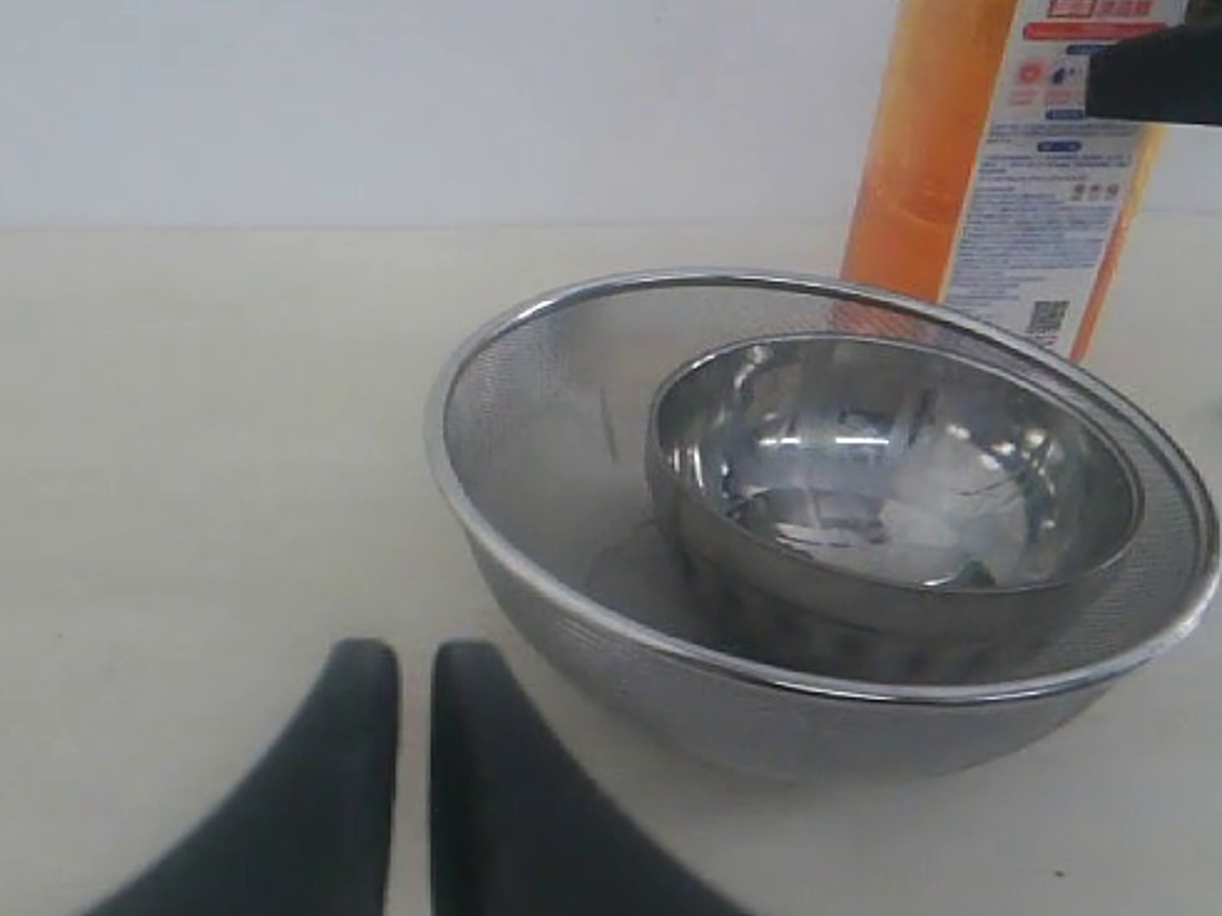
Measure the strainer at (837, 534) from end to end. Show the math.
True size ≈ 19.1 cm
Edge pixels: (431, 461), (1207, 602)
Size in the image = √((1207 - 431)² + (602 - 461)²) = 789 px
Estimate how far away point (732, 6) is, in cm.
63.0
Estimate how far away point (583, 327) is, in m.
0.445
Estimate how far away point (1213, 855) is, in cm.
33.6
